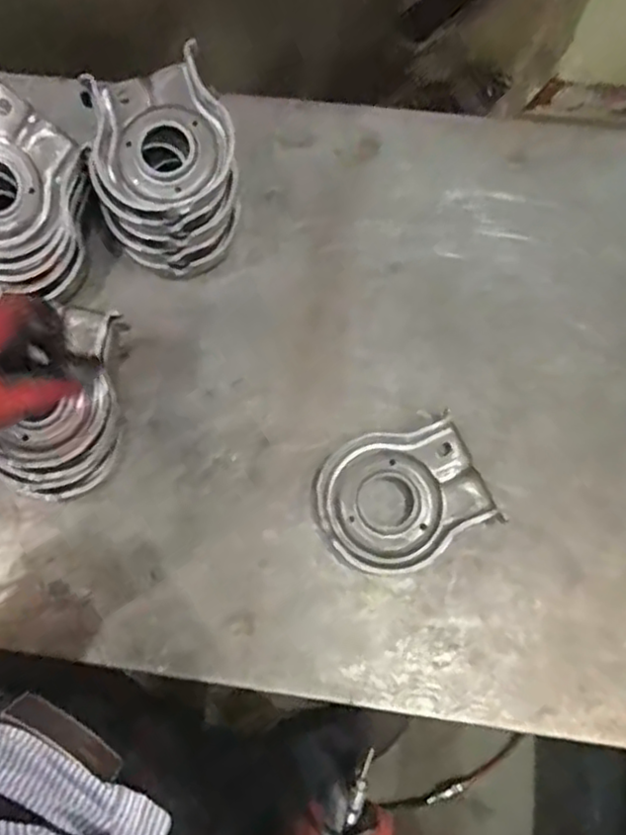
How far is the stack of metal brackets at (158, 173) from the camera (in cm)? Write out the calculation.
Edges: (188, 39), (188, 276)
True size: about 19.3 cm
Size in pixels = 276 - 39 = 237 px
Focal length: about 700 px
Distance = focal length * true size / size in pixels = 700 * 19.3 / 237 = 57.0 cm
